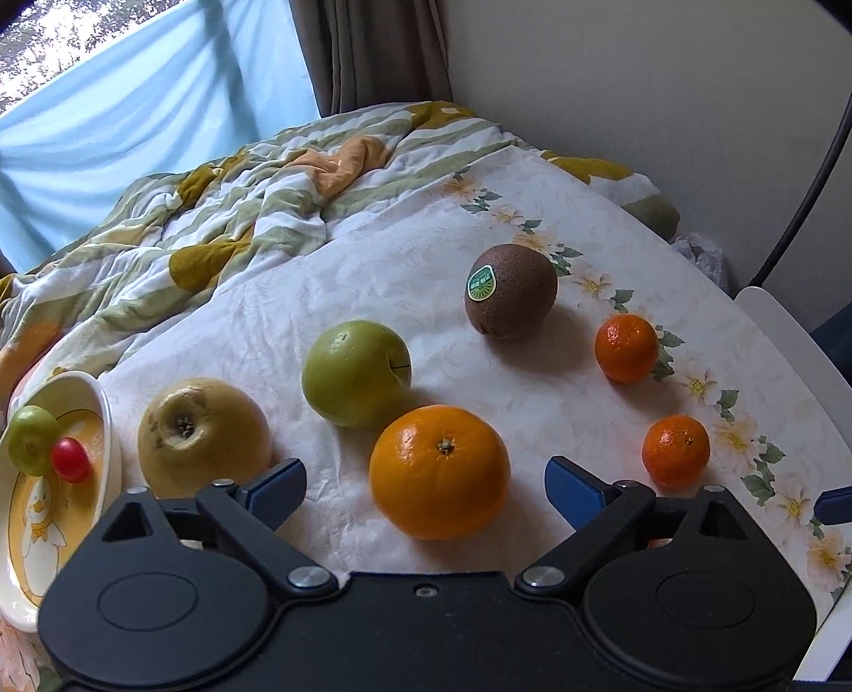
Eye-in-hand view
<question>the large orange at pixel (438, 471), width</question>
<answer>To grasp the large orange at pixel (438, 471), the gripper must open about 0.056 m.</answer>
<question>Planning a pinch grasp: is the kiwi at pixel (511, 291) narrower than the 0.03 m finger gap? True or false?</question>
<answer>false</answer>
<question>Which is closer to the camera if you compare the large orange at pixel (438, 471) and the white floral-edged cloth at pixel (373, 256)?</question>
<answer>Comparing the large orange at pixel (438, 471) and the white floral-edged cloth at pixel (373, 256), the smaller distance from the camera belongs to the large orange.</answer>
